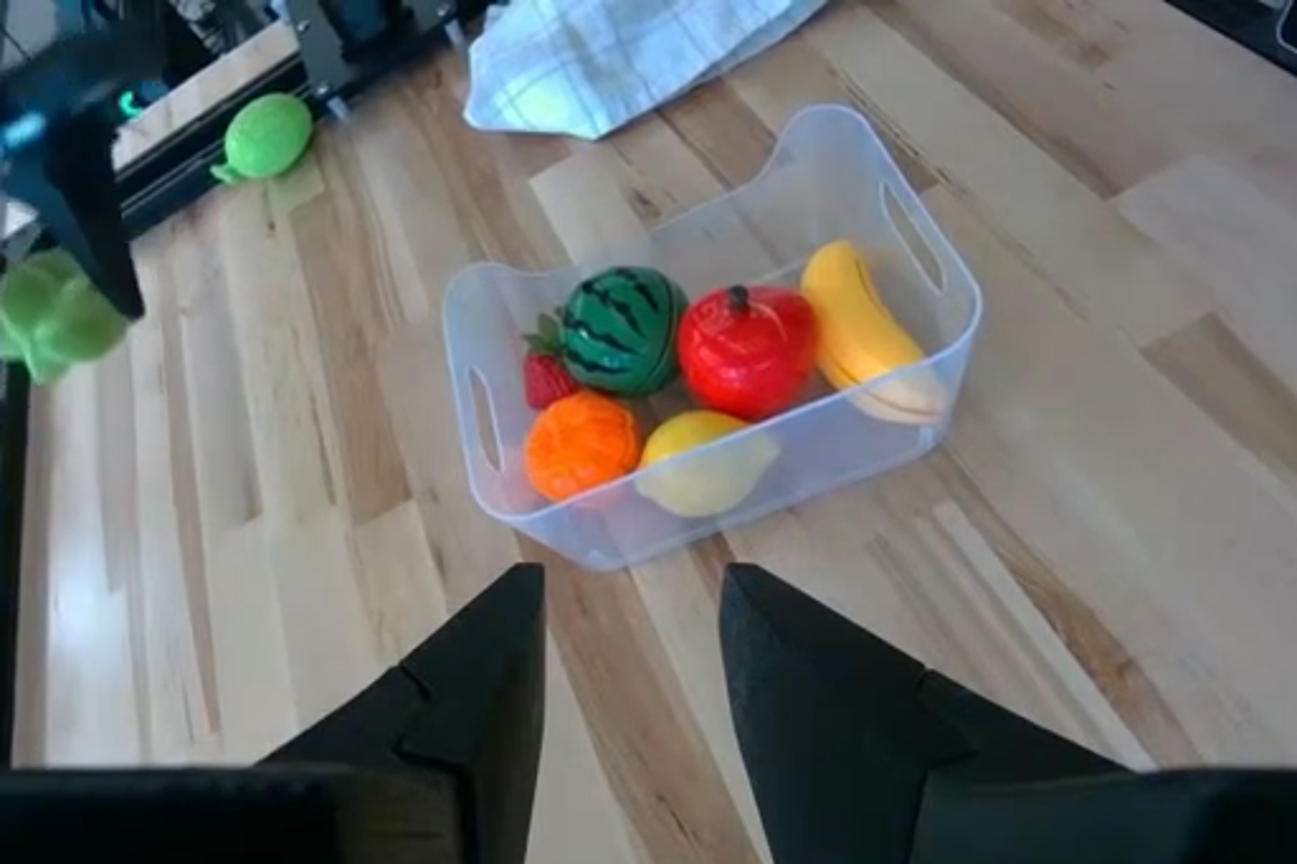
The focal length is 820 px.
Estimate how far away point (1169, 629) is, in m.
0.278
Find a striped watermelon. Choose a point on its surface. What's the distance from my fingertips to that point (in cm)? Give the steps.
Where the fingertips would meet: pixel (650, 608), depth ~ 11.0 cm
Striped watermelon: pixel (621, 312), depth ~ 34.5 cm
Ahead = object depth - fingertip depth = 34.5 - 11.0 = 23.5 cm
Right of the fingertips ~ 1.0 cm
Down from the fingertips ~ -8.3 cm
Total distance = sqrt(ahead**2 + right**2 + down**2) = sqrt(23.5**2 + 1.0**2 + (-8.3)**2) = 24.9 cm
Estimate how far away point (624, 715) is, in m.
0.334
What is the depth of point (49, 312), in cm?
33.7
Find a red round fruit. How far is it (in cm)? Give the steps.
Location: (751, 333)
Edges: (680, 353), (814, 353)
Size in pixels = 814 - 680 = 134 px
Physical size ~ 5.3 cm
Distance from the camera = focal length * physical size / size in pixels = 820 * 5.3 / 134 = 32.4 cm
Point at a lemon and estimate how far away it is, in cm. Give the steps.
Location: (700, 485)
Edges: (655, 432), (746, 493)
Size in pixels = sqrt((746 - 655)**2 + (493 - 432)**2) = 110 px
Physical size ~ 4.3 cm
Distance from the camera = focal length * physical size / size in pixels = 820 * 4.3 / 110 = 32.1 cm
